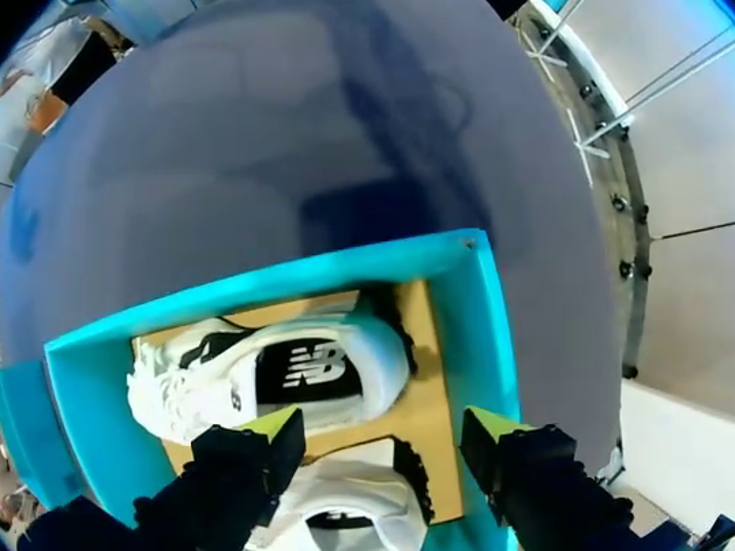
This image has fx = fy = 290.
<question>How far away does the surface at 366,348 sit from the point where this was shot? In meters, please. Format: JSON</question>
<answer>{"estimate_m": 0.140}</answer>
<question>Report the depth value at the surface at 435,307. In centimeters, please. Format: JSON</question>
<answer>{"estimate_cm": 24.5}</answer>
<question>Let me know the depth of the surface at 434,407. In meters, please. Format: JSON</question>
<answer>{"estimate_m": 0.247}</answer>
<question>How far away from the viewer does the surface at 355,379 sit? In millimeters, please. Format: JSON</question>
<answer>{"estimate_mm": 206}</answer>
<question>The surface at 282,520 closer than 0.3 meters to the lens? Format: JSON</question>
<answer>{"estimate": true}</answer>
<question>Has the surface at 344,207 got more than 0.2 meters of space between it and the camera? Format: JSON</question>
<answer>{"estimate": true}</answer>
